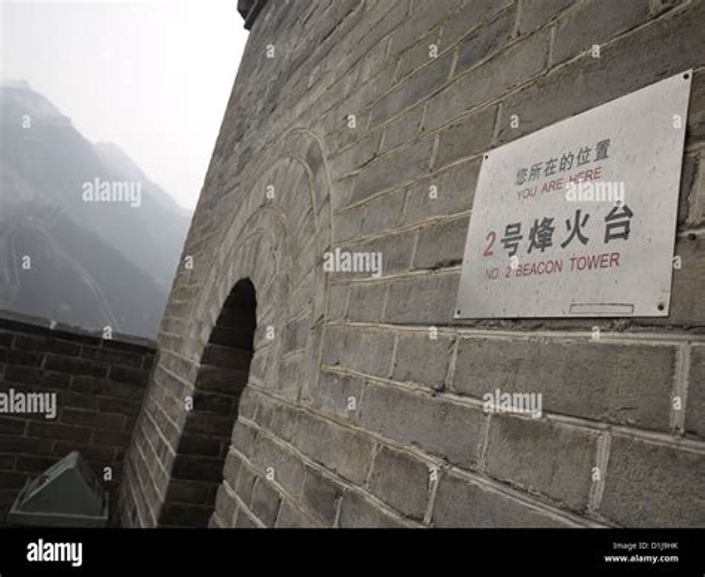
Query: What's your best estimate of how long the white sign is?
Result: approximately 0.545 m
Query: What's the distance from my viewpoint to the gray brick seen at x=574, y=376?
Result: approximately 1.175 m
